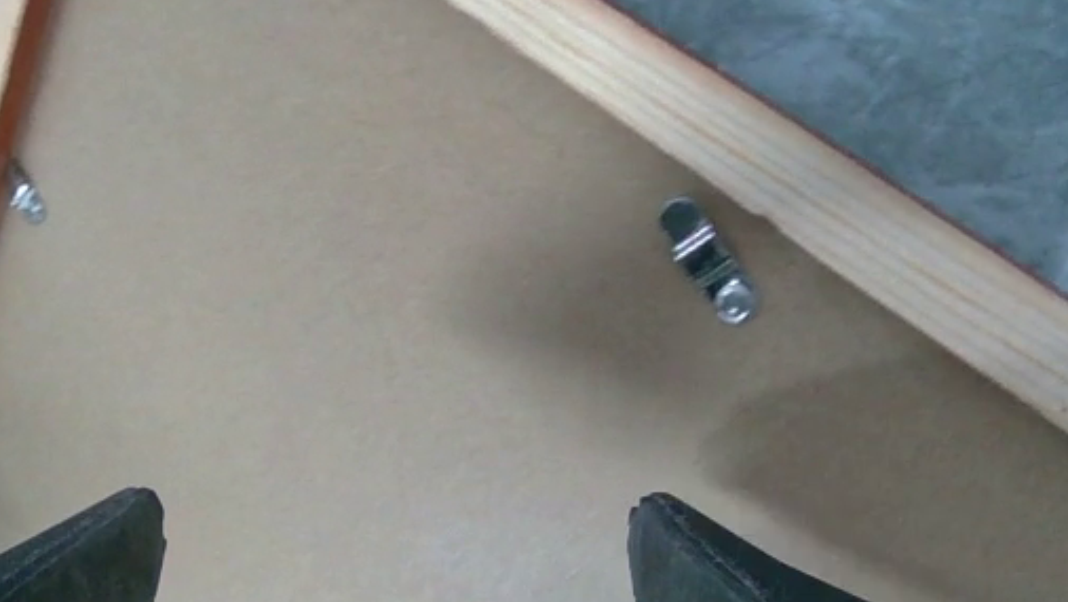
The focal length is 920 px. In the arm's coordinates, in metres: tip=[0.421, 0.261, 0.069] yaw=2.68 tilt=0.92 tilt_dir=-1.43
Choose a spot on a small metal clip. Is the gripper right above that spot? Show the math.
Small metal clip: at (701, 256)
Where the gripper would land: (558, 452)
Offset right in the image: about 0.029 m
Offset up in the image: about 0.040 m
Image right, in the arm's axes = (cos(yaw), sin(yaw)) = (cos(2.68), sin(2.68)) = (-0.895, 0.445)
Image up, in the arm's axes = (-sin(yaw), cos(yaw)) = (-0.445, -0.895)
Move = offset right * image right + offset up * image up = 0.029 * (-0.895, 0.445) + 0.040 * (-0.445, -0.895) = (-0.044, -0.023) m
Goal = tip + move = (0.421, 0.261) + (-0.044, -0.023) = (0.377, 0.238) m
Distance to move = sqrt((-0.044)^2 + (-0.023)^2) = 0.050 m
Lined up (within 0.02 m)? 0.050 >= 0.02, so no
